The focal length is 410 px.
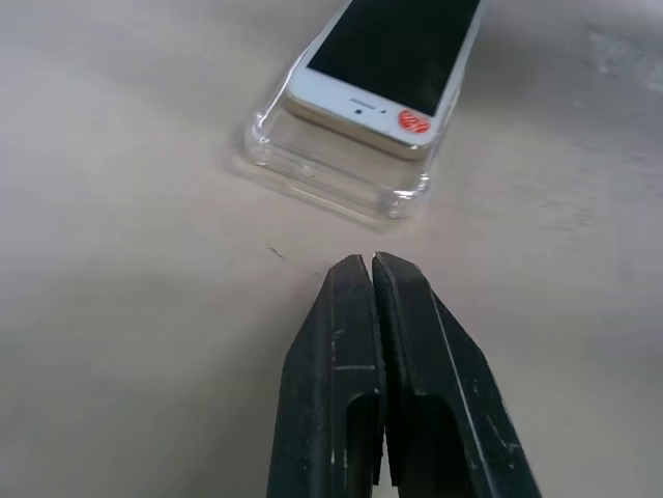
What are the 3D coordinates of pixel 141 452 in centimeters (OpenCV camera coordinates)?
(-3.7, 3.9, 7.8)

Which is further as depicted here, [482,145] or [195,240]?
[482,145]

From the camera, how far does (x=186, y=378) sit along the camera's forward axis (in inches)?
3.42

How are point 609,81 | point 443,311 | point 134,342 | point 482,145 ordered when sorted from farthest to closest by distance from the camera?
point 609,81
point 482,145
point 134,342
point 443,311

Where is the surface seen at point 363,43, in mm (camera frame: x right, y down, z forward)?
(12, -78, 153)

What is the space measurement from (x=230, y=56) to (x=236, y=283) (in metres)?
0.09

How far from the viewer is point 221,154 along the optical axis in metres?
0.13

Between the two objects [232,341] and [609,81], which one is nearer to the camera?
[232,341]

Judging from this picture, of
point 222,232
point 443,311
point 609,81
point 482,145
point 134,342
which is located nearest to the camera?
point 443,311

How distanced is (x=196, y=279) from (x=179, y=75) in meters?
0.08

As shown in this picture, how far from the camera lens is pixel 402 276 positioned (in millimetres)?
83

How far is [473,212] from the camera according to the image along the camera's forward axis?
5.12 inches

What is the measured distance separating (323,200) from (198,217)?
0.04 meters

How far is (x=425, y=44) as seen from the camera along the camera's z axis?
0.517 ft

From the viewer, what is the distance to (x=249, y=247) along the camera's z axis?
11.0 centimetres

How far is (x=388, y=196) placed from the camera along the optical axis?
5.05 inches

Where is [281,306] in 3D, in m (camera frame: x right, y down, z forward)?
(-0.013, 0.014, 0.102)

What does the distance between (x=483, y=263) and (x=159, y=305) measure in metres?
0.09

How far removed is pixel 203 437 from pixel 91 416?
0.02 meters

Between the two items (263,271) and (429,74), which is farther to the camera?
(429,74)

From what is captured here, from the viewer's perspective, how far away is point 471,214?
0.13 m

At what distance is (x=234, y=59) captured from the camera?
5.87 inches

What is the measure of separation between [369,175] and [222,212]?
0.157 ft
